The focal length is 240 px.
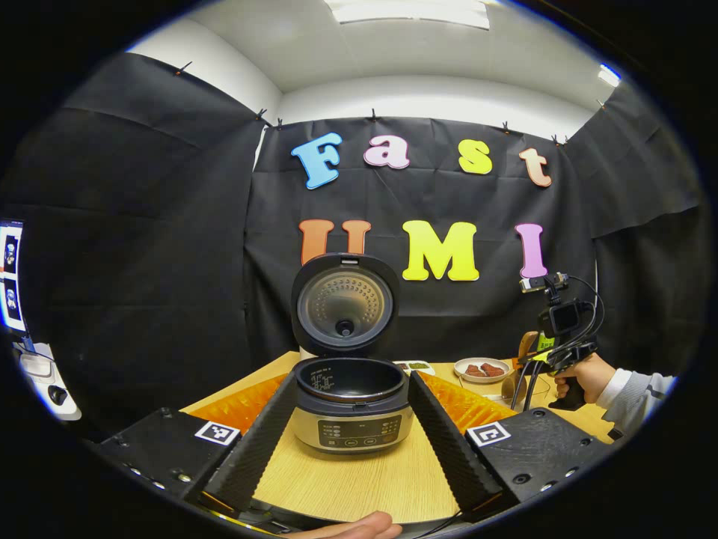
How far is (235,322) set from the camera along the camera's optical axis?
36.39 inches

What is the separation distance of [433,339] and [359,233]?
58.7 cm

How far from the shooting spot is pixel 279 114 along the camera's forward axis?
3.687 ft

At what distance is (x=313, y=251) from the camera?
986 mm

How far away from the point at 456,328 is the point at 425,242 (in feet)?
1.385

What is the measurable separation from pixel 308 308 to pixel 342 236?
58.0cm

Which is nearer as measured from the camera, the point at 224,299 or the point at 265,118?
the point at 224,299

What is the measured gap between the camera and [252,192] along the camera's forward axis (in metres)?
1.024

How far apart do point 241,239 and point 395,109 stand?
3.681ft

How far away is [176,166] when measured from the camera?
624 millimetres

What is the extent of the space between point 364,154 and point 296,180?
34.7 centimetres

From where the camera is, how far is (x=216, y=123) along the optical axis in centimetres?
73.3

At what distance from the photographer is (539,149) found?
85.3cm

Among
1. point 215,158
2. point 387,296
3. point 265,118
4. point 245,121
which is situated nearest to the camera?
point 387,296

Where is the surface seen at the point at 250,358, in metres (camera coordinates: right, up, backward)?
(-0.510, -0.470, -0.971)

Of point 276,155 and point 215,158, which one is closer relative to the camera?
point 215,158

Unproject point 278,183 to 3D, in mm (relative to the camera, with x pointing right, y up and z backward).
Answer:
(-383, 469, -1027)

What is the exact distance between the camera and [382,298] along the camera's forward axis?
0.482 meters

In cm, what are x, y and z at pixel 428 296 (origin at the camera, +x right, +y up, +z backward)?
(28.0, -12.5, -93.3)

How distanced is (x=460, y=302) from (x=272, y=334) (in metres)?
0.821

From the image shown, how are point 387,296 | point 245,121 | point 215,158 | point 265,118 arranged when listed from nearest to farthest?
point 387,296 < point 215,158 < point 245,121 < point 265,118

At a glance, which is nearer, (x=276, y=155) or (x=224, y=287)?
(x=224, y=287)

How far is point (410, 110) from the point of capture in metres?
1.024
